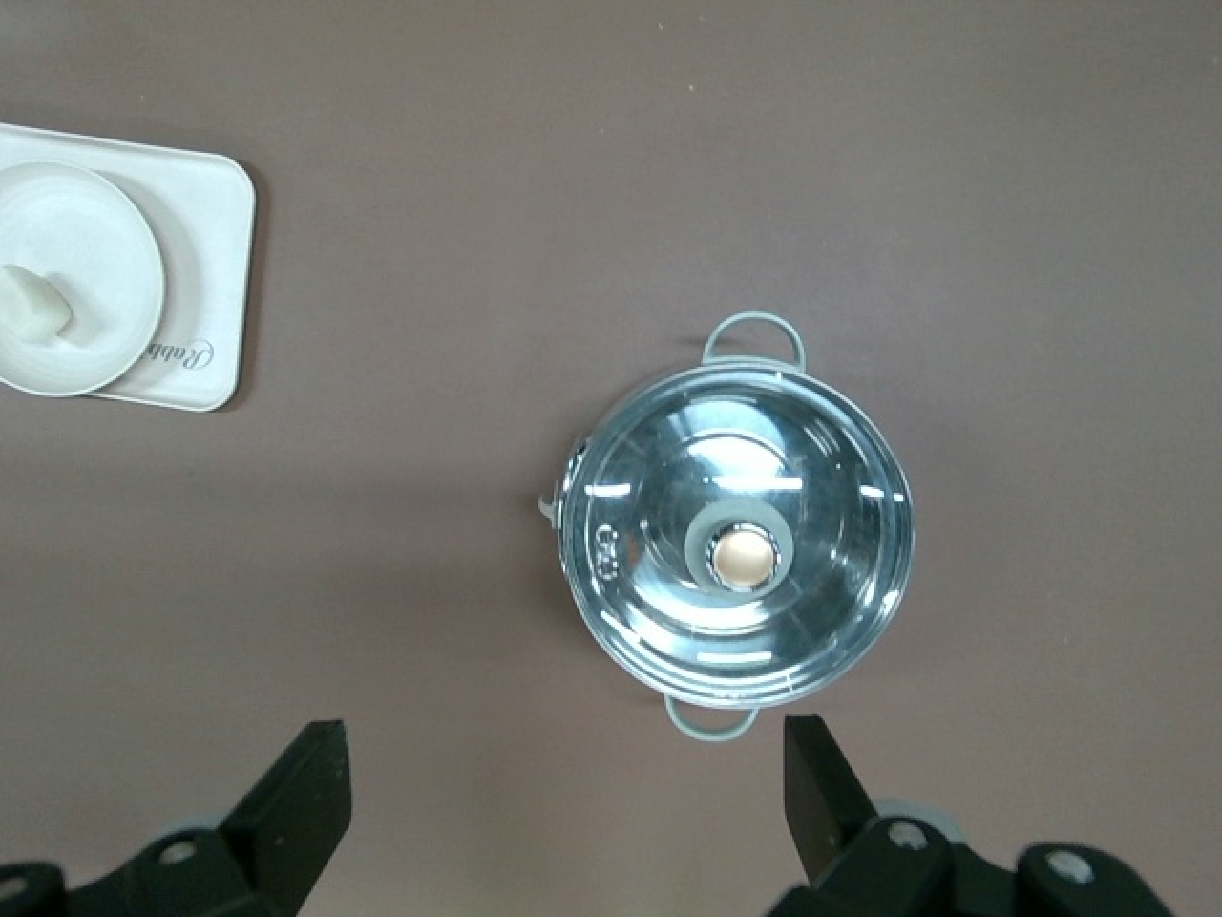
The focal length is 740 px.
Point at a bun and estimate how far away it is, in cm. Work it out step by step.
Location: (29, 300)
Edges: (14, 333), (42, 279)
Apparent span = sqrt((42 - 14)^2 + (333 - 279)^2) = 61 px
True span ≈ 5.1 cm
Distance = focal length * true span / apparent span = 740 * 5.1 / 61 = 61.9 cm
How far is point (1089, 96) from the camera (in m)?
0.592
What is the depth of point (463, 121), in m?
0.621
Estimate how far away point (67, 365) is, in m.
0.651
